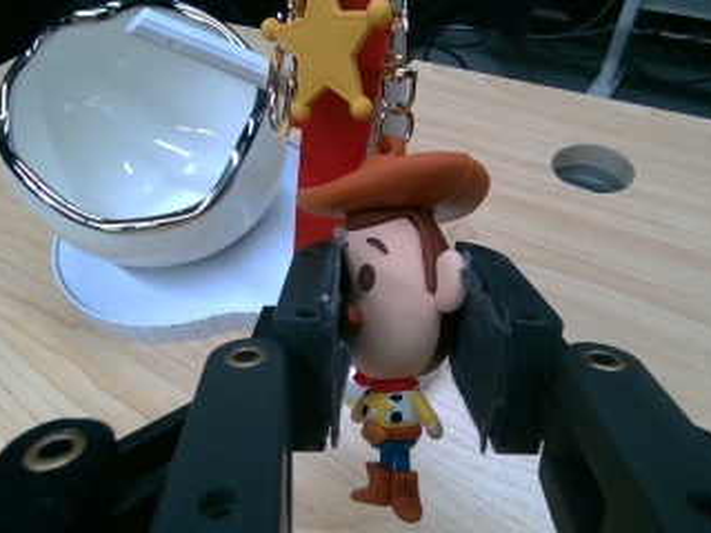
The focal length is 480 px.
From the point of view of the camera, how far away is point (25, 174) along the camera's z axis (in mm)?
208

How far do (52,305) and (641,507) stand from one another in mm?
301

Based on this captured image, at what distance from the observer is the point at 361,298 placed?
3.72 inches

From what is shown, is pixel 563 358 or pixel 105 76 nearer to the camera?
pixel 563 358

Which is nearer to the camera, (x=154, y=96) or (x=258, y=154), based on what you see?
(x=258, y=154)

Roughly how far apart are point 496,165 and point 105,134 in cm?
23.8

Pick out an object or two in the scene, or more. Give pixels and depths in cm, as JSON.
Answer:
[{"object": "red strap", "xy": [332, 156], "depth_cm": 10.1}, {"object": "small cowboy figure keychain", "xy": [398, 300], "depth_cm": 9.2}, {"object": "yellow star charm", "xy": [323, 52], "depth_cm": 8.4}]

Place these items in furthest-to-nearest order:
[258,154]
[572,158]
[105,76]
[572,158] > [105,76] > [258,154]

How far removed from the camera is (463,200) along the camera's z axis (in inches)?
3.92

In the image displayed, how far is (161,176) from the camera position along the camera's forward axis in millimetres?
286

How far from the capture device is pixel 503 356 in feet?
0.246

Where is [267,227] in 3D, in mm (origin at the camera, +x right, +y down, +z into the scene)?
(-51, -22, 280)

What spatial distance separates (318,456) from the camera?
0.675 feet

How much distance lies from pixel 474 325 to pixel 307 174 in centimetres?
4.8

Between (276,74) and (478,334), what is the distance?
0.061 metres

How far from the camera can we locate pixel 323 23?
0.270ft

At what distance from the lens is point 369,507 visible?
191 millimetres

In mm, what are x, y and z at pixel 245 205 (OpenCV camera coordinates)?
(-53, -30, 234)
